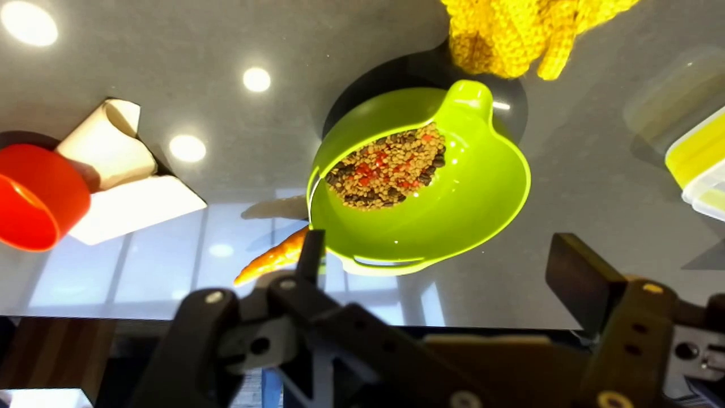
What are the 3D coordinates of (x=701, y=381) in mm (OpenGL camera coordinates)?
(93, -49, -115)

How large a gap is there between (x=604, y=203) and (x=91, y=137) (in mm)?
538

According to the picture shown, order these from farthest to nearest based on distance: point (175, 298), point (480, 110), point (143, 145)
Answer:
point (175, 298)
point (143, 145)
point (480, 110)

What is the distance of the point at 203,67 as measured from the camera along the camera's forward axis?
320 millimetres

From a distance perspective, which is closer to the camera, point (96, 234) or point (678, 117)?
point (678, 117)

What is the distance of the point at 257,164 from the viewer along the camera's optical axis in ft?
1.325

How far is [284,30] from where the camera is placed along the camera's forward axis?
0.995 feet

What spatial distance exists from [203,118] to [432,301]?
0.451 metres

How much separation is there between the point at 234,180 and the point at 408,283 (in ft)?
1.009

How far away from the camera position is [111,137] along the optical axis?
1.146ft

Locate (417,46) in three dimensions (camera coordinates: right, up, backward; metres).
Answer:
(0.042, 0.123, -0.323)

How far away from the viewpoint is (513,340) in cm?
9.9

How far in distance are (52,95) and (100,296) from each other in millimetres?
337

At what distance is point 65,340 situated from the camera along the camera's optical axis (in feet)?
6.730

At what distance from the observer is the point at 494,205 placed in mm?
356

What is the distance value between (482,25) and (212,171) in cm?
27.5

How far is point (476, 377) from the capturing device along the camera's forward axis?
0.082 metres

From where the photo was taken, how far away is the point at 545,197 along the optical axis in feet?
1.578

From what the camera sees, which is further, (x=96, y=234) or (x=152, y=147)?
(x=96, y=234)

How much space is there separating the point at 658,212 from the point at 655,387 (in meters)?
0.548

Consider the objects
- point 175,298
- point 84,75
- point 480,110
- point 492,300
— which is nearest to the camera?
point 480,110

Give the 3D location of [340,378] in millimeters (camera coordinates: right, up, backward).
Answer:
(-6, -41, -98)

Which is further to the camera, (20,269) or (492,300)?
(492,300)
